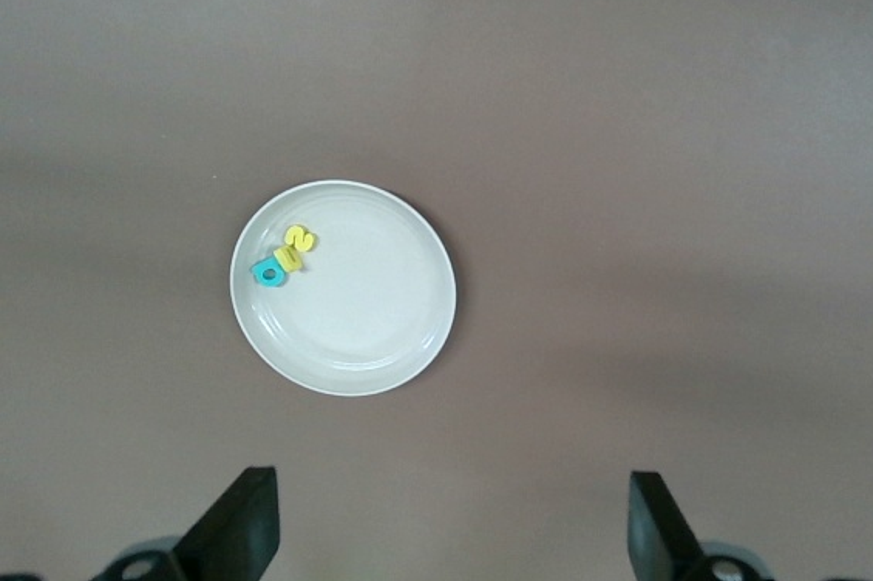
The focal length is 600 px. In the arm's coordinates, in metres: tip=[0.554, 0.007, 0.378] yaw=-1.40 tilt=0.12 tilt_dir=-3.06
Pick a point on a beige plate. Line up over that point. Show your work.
Beige plate: pixel (363, 319)
Spot straight below the gripper: (486, 232)
Error right in the image ≈ -0.115 m
Error up in the image ≈ -0.080 m
Image right, in the arm's axes = (cos(yaw), sin(yaw)) = (cos(-1.40), sin(-1.40)) = (0.170, -0.985)
Image up, in the arm's axes = (-sin(yaw), cos(yaw)) = (0.985, 0.170)
Move = error right × image right + error up × image up = -0.115 × (0.170, -0.985) + (-0.080) × (0.985, 0.170) = (-0.098, 0.100) m
Goal = tip + move = (0.554, 0.007) + (-0.098, 0.100) = (0.456, 0.107) m
Length of the move = √((-0.098)² + 0.100²) = 0.140 m
Lined up before moving (within 0.02 m)? 0.140 ≥ 0.02, so no
